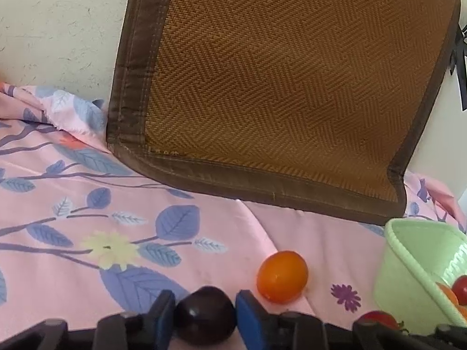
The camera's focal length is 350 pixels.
From the camera's view, does putting your hand on the right side of the small orange fruit at <281, 276> and pushing move the small orange fruit at <281, 276> toward the dark plum? Format: JSON
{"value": "yes"}
Turn the photo upside down with a half-turn. Is the small orange fruit at <281, 276> then to the left or right of the dark plum? Format: JSON
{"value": "left"}
